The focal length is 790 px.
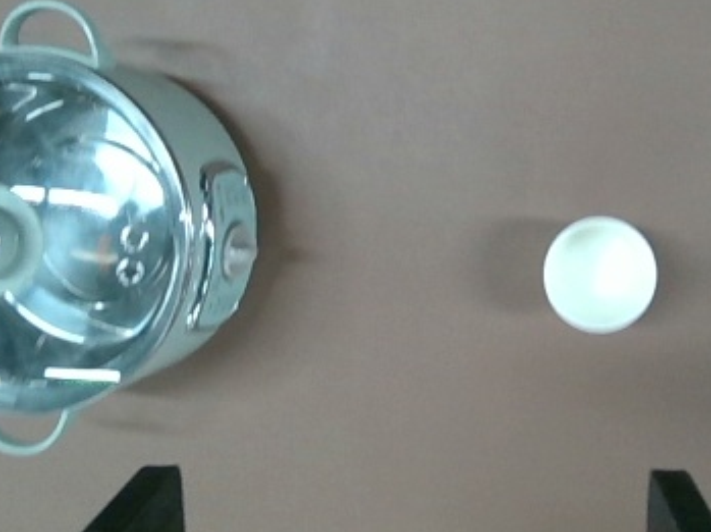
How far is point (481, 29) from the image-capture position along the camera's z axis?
60.3cm

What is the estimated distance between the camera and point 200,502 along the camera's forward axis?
70.3cm

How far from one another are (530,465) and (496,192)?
223 mm

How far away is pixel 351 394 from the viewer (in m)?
0.662

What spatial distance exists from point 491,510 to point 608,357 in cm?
15.8

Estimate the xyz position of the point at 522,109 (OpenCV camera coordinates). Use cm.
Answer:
(13.1, -12.3, 60.4)

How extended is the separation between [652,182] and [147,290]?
1.288 ft

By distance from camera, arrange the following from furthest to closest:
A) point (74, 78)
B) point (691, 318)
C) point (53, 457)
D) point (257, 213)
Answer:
1. point (53, 457)
2. point (257, 213)
3. point (691, 318)
4. point (74, 78)

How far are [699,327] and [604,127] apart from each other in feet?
0.573

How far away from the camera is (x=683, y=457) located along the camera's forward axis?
61.0 cm

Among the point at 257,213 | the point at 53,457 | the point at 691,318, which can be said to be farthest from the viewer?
the point at 53,457

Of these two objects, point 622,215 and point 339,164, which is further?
point 339,164

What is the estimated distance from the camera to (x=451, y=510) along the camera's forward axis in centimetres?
65.6

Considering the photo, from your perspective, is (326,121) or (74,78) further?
(326,121)

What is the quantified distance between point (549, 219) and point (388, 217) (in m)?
0.129

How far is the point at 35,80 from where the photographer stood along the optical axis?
1.812ft

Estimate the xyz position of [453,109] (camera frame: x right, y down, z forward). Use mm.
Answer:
(78, -124, 616)

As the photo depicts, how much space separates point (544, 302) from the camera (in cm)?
61.9

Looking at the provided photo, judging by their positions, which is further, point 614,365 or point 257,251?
point 257,251

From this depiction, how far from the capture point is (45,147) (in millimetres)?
626

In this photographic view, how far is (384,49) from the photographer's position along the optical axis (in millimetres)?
622

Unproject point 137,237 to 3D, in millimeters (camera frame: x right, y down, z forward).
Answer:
(-162, -23, 625)

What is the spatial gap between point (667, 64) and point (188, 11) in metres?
0.386
